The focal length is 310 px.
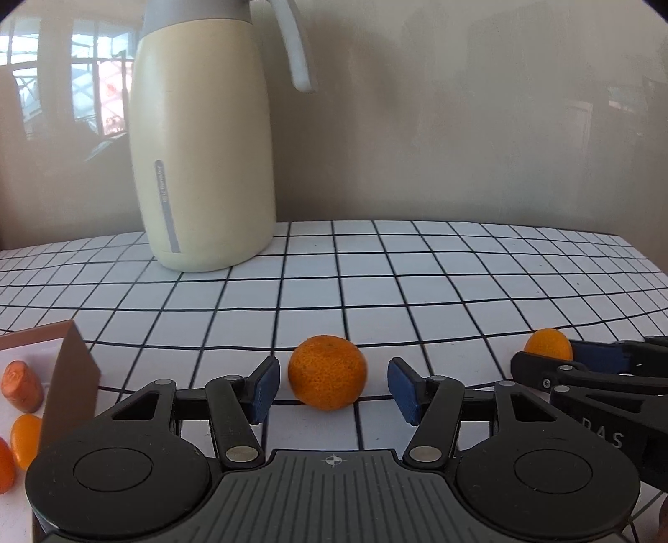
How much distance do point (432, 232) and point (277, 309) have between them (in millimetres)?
197

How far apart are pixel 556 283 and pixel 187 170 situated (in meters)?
0.34

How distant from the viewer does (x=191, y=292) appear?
0.23 m

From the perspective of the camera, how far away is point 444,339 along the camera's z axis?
0.19 meters

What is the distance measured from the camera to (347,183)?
36.2cm

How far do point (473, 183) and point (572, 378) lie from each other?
32.2 cm

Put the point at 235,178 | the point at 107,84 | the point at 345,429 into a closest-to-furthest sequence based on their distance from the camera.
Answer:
the point at 345,429 < the point at 235,178 < the point at 107,84

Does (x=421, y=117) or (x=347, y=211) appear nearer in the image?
(x=421, y=117)

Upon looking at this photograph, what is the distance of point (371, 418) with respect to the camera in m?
0.14

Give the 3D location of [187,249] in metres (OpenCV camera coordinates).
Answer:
(-0.121, -0.019, 0.238)

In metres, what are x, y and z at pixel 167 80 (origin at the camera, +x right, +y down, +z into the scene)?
(-0.122, -0.143, 0.176)

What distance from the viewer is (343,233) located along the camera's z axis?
12.53 inches

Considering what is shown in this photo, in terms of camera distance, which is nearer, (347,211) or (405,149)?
(405,149)

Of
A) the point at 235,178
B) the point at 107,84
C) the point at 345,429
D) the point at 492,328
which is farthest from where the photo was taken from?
the point at 107,84

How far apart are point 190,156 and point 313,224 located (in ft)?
0.53

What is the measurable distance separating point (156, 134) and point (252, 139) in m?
0.08

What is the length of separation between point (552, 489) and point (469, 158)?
38.0 cm

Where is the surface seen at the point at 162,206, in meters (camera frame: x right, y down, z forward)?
(-0.133, -0.052, 0.215)

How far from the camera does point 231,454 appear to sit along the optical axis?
0.190ft

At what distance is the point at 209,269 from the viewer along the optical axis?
0.26 meters

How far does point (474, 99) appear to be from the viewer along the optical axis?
0.31 m

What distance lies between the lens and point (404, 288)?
237 mm

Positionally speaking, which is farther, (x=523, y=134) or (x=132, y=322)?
(x=523, y=134)
